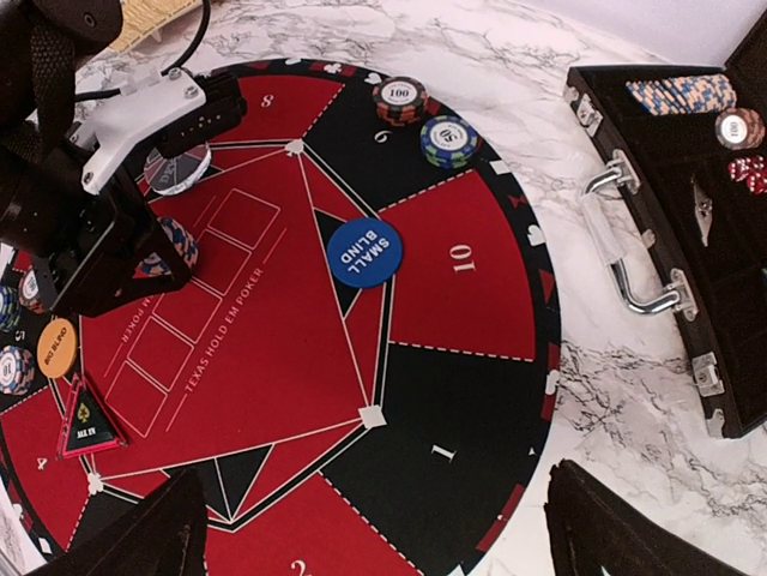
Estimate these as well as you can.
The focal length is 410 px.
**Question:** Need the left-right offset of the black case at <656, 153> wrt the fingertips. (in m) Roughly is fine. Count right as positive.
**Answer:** 0.22

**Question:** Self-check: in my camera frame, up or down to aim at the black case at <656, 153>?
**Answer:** up

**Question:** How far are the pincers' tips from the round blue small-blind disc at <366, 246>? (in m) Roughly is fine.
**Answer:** 0.19

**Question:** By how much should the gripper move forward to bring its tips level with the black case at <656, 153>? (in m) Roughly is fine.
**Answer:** 0.21

